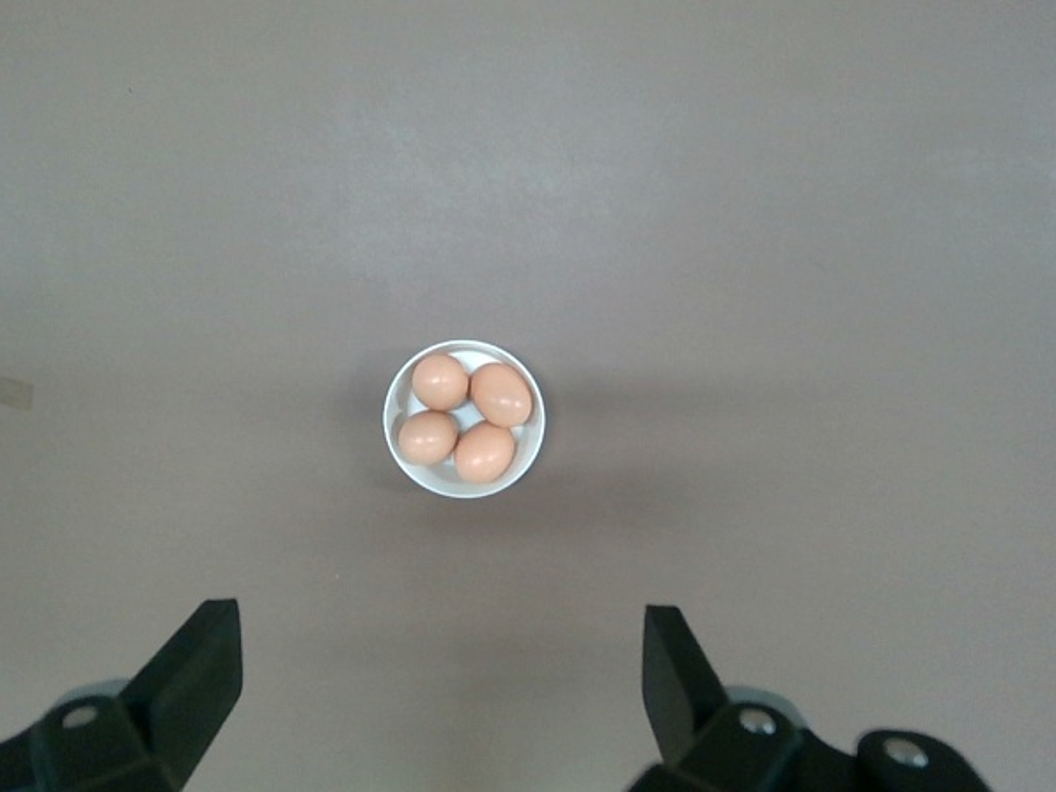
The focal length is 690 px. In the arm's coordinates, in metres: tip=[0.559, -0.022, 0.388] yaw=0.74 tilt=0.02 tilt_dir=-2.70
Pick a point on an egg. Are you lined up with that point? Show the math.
Egg: pixel (502, 397)
Going straight down, the gripper lands at: (483, 399)
Error right in the picture ≈ 0.014 m
Error up in the picture ≈ 0.001 m
Picture right, in the arm's axes = (cos(yaw), sin(yaw)) = (cos(0.74), sin(0.74)) = (0.738, 0.674)
Picture up, in the arm's axes = (-sin(yaw), cos(yaw)) = (-0.674, 0.738)
Move = error right × picture right + error up × picture up = 0.014 × (0.738, 0.674) + 0.001 × (-0.674, 0.738) = (0.010, 0.010) m
Target = tip + move = (0.559, -0.022) + (0.010, 0.010) = (0.569, -0.012) m
Distance to move = √(0.010² + 0.010²) = 0.014 m
Lined up (within 0.02 m)? 0.014 < 0.02, so yes
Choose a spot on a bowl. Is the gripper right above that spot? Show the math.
Bowl: pixel (440, 477)
Going straight down, the gripper lands at: (483, 399)
Error right in the picture ≈ -0.034 m
Error up in the picture ≈ -0.061 m
Picture right, in the arm's axes = (cos(yaw), sin(yaw)) = (cos(0.74), sin(0.74)) = (0.738, 0.674)
Picture up, in the arm's axes = (-sin(yaw), cos(yaw)) = (-0.674, 0.738)
Move = error right × picture right + error up × picture up = -0.034 × (0.738, 0.674) + (-0.061) × (-0.674, 0.738) = (0.016, -0.068) m
Target = tip + move = (0.559, -0.022) + (0.016, -0.068) = (0.575, -0.090) m
Distance to move = √(0.016² + (-0.068)²) = 0.070 m
Lined up (within 0.02 m)? 0.070 ≥ 0.02, so no
